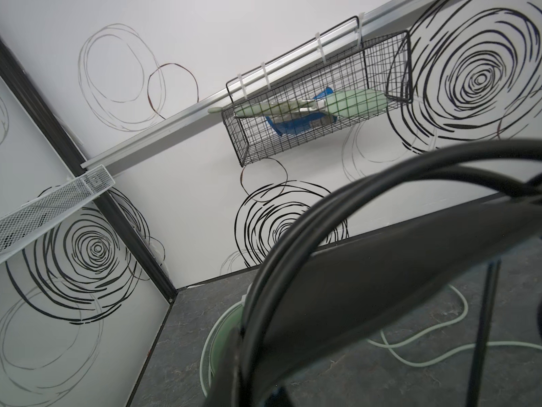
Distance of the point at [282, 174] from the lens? 59.0 centimetres from the camera.
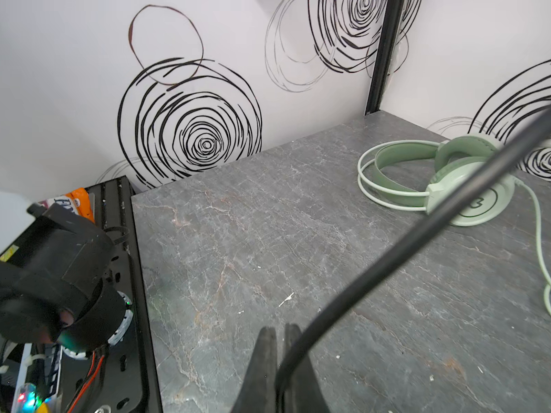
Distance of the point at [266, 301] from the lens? 29.5 centimetres from the camera.
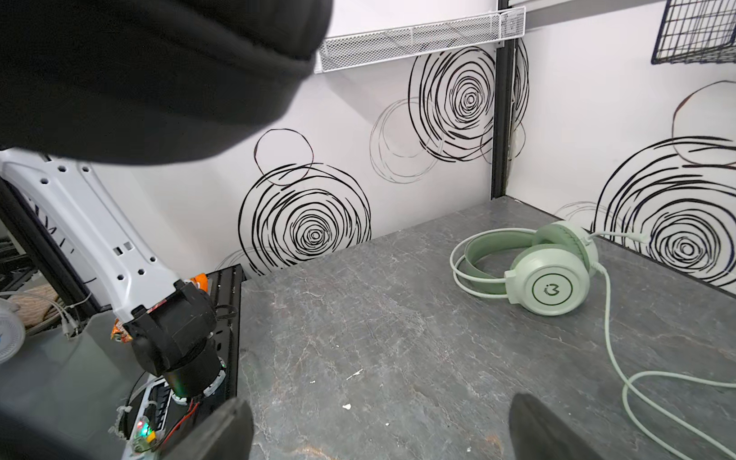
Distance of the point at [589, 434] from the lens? 30.2 centimetres from the camera.
